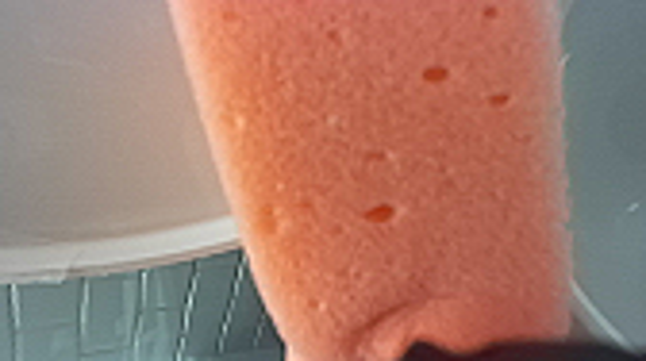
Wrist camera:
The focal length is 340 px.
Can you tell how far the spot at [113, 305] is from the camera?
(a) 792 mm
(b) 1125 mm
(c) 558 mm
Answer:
(c)
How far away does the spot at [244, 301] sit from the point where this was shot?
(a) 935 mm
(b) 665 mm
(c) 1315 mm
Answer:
(b)
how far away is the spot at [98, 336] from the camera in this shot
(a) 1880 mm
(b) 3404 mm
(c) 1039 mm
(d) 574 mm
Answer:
(d)
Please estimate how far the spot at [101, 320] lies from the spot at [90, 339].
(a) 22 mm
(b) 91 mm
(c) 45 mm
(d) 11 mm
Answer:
(c)
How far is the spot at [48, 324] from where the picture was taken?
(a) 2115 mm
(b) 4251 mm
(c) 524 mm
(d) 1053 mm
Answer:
(c)
